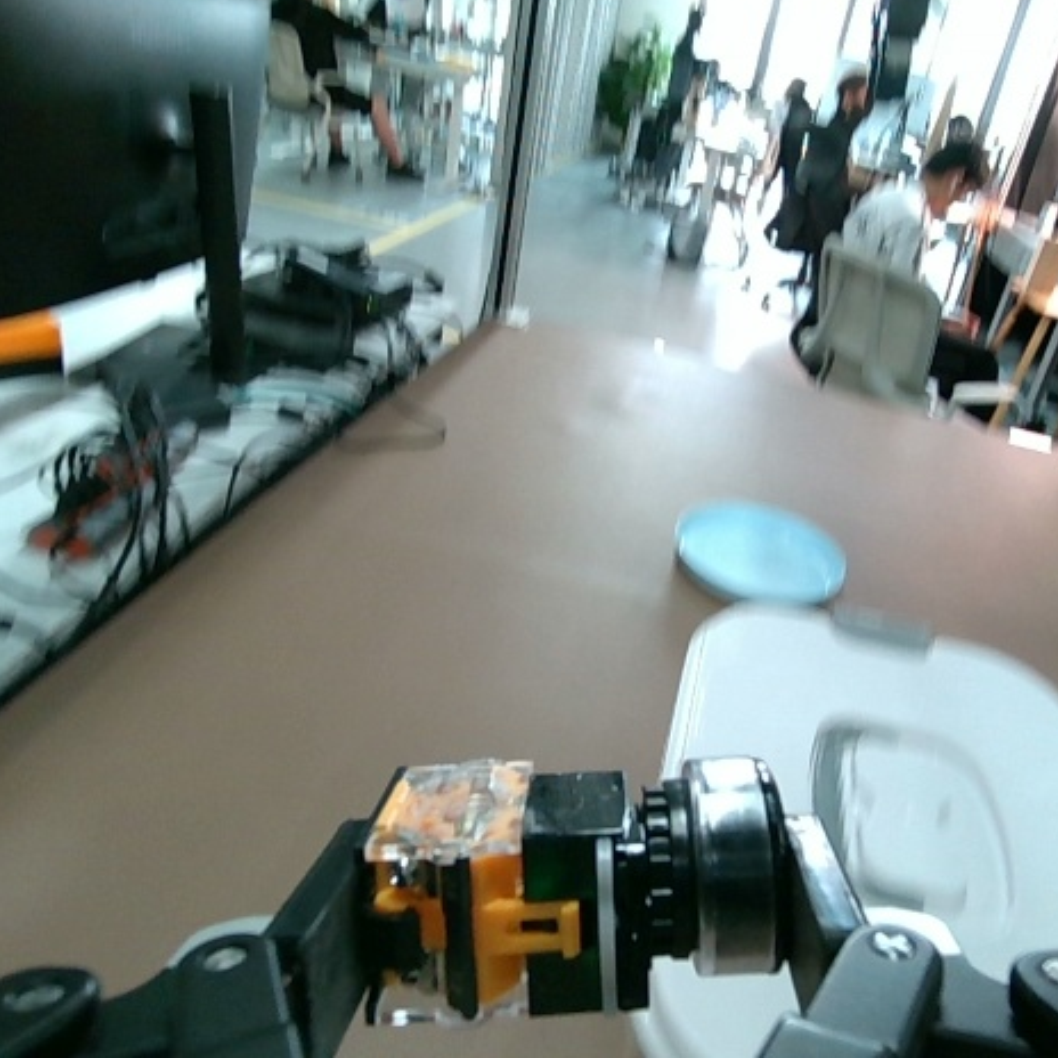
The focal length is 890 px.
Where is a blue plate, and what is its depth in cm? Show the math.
Pixel: (749, 550)
Edges: (679, 546), (845, 559)
Size in pixels = √((845 - 679)² + (559 - 546)²) = 167 px
Actual size ≈ 18.4 cm
Distance = focal length · actual size / size in pixels = 890 · 18.4 / 167 = 98.1 cm
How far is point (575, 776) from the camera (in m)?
0.15
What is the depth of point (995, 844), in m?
0.62
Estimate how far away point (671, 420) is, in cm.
127.2
